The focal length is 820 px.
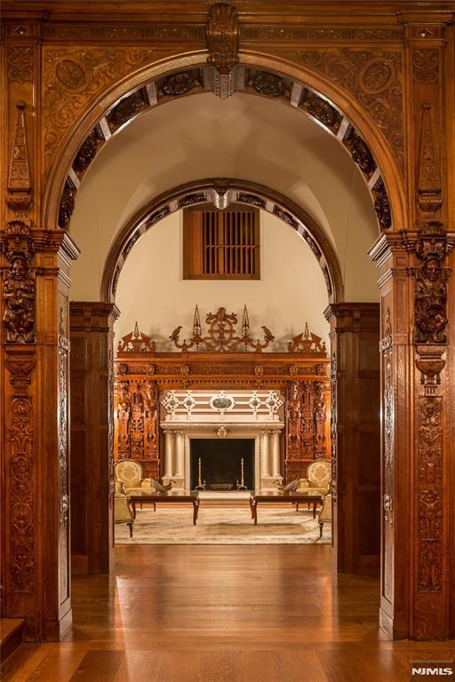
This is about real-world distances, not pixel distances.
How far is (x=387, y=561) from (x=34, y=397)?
8.94 ft

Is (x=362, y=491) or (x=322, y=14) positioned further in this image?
(x=362, y=491)

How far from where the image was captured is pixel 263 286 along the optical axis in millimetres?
16172

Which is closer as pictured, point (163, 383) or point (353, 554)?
point (353, 554)

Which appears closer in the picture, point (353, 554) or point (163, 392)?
point (353, 554)

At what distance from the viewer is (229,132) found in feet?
25.8

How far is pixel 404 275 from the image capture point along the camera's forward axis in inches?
221

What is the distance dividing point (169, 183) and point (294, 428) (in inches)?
314

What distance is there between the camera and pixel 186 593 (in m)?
7.32

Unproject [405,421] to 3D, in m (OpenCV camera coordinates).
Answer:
(1.21, 0.55, 5.56)

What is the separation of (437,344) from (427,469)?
2.79 feet

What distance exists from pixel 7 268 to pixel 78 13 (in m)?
1.84

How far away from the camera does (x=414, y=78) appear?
5668 millimetres

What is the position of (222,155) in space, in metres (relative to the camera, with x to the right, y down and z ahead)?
(-0.05, -1.89, 8.34)

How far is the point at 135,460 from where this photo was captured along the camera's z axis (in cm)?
1545

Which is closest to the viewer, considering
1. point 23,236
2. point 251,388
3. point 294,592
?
point 23,236

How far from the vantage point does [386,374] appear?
19.5 feet

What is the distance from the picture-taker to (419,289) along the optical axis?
5.51 m

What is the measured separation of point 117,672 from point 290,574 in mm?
3677

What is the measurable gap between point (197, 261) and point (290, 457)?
4291 mm

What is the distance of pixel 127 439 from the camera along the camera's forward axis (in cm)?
1559

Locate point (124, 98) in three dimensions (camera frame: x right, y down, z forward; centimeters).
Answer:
(-73, -172, 578)

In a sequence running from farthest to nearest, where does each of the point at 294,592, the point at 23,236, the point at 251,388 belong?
the point at 251,388, the point at 294,592, the point at 23,236
